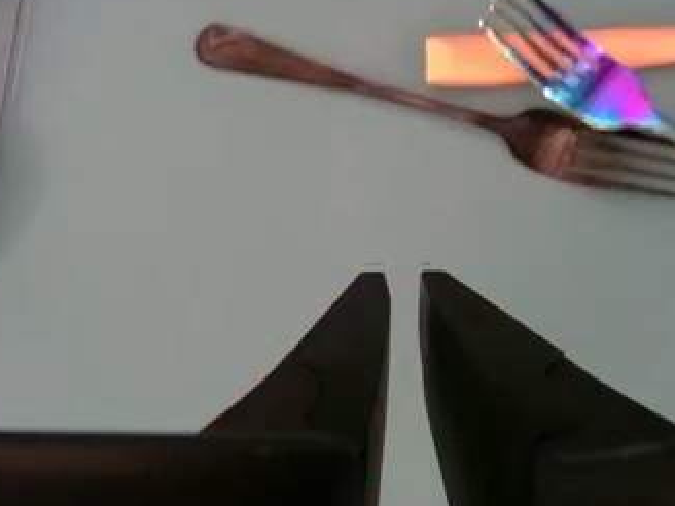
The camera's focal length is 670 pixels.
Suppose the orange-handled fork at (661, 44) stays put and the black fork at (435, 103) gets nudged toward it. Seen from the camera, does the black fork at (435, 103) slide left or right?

Right.

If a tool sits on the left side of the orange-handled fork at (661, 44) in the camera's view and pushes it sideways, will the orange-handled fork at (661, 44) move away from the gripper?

Yes.

